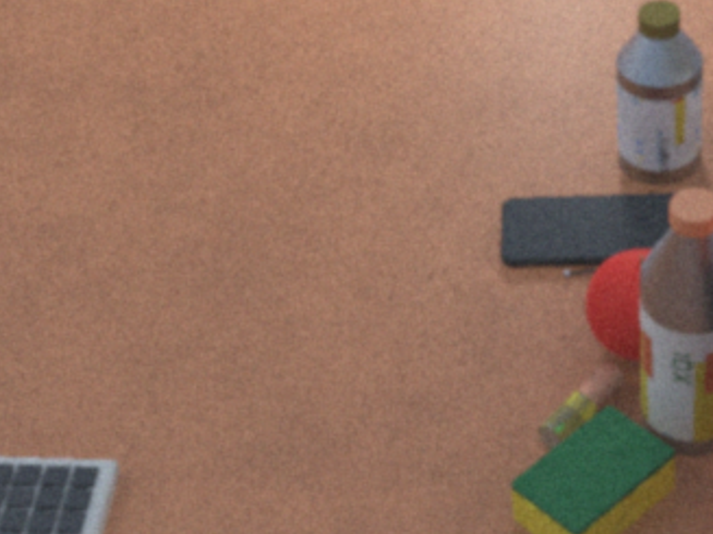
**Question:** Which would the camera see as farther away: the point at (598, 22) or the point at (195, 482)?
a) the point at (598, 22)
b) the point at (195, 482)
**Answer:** a) the point at (598, 22)

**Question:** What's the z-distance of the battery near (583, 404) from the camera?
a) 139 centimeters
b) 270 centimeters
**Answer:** a) 139 centimeters

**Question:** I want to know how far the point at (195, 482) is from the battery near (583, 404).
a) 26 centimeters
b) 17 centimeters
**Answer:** a) 26 centimeters

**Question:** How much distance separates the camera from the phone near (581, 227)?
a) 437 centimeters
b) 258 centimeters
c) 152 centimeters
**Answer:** c) 152 centimeters

